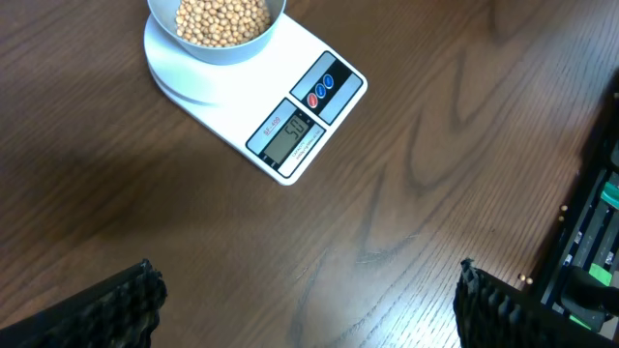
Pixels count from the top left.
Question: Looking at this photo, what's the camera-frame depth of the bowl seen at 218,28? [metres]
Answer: 0.299 metres

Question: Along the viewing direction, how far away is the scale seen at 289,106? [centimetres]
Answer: 32.8 centimetres

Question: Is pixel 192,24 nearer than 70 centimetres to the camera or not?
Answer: yes

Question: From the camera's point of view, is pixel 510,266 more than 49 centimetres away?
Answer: no

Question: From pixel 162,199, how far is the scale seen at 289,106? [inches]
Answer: 6.2 inches

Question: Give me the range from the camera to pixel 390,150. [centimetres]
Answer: 35.4 centimetres

